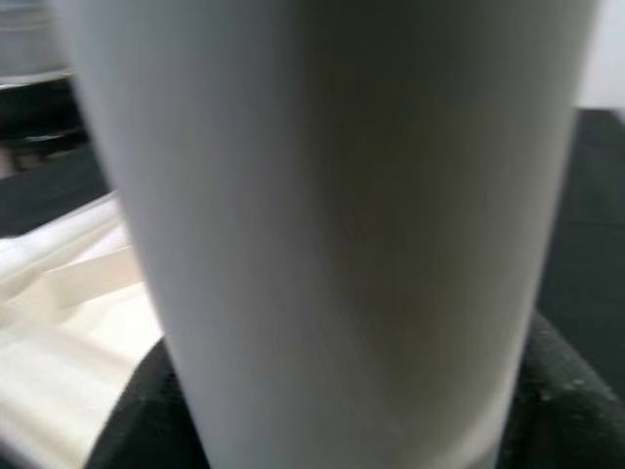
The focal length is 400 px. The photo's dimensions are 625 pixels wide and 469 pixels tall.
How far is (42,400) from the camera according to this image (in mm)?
192

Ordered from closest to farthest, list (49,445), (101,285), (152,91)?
(152,91) → (49,445) → (101,285)

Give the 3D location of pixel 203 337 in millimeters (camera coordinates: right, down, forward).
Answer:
(-18, 17, 64)

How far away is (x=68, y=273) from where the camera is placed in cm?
29.3

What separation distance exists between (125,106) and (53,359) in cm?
21.5

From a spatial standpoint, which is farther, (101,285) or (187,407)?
(101,285)

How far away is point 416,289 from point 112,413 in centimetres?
5.1

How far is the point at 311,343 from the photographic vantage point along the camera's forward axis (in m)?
0.061

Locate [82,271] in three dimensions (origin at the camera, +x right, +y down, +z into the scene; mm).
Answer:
(-176, 32, 298)

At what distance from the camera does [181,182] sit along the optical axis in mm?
56

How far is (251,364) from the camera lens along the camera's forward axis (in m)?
0.063

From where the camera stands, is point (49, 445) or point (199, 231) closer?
point (199, 231)

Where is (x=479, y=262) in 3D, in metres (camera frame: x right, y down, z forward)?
(0.026, 0.005, 0.062)

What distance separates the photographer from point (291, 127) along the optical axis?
0.170 ft

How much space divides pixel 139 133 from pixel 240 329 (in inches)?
1.27

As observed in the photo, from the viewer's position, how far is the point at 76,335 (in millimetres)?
239

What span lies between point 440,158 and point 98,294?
290 millimetres

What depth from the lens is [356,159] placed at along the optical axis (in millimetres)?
53

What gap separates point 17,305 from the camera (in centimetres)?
26.1

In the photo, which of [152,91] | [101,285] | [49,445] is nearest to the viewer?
[152,91]

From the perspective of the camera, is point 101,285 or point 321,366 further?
point 101,285

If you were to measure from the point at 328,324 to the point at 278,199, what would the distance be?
2.1cm
